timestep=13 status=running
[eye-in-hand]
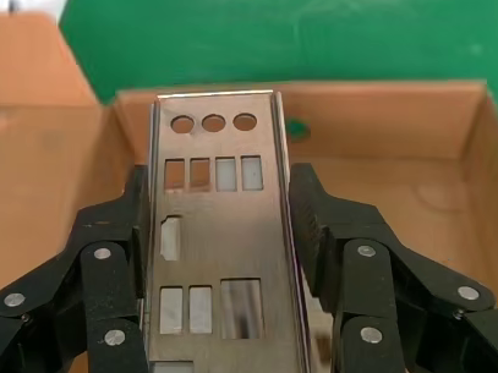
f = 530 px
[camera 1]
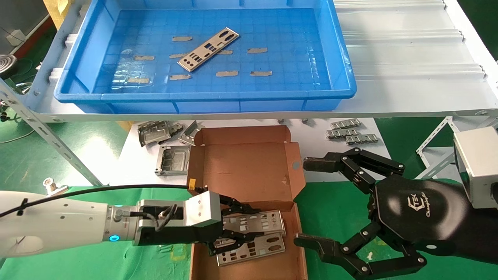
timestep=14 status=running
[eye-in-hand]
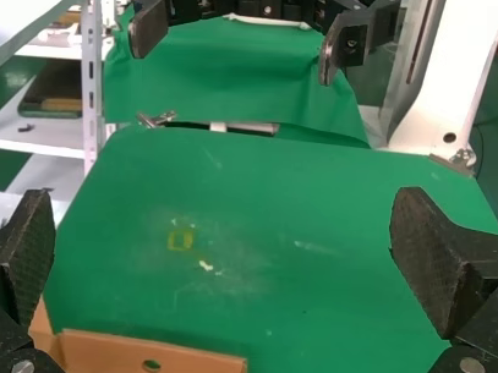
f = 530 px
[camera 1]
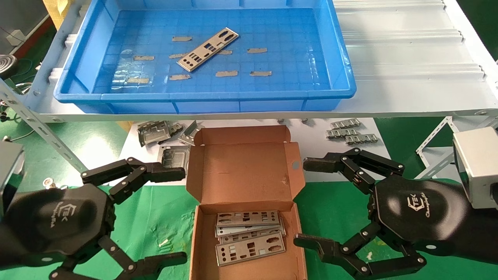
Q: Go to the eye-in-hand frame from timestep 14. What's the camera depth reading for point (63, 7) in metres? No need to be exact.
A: 0.60m.
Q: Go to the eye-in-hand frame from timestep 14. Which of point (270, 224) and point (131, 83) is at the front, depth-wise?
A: Point (270, 224).
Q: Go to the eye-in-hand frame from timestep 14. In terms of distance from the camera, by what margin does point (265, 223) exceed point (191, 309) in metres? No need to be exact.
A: 0.14m.
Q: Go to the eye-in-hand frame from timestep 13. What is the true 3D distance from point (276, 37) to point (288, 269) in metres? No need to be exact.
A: 0.24m.
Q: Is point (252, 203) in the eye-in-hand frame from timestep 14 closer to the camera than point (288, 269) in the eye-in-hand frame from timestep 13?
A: No.
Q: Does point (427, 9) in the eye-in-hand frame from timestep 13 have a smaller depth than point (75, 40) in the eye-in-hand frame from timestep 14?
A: Yes.
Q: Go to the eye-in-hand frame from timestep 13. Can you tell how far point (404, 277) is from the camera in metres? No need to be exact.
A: 0.12m.
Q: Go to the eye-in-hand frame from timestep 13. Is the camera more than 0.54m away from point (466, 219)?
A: No.
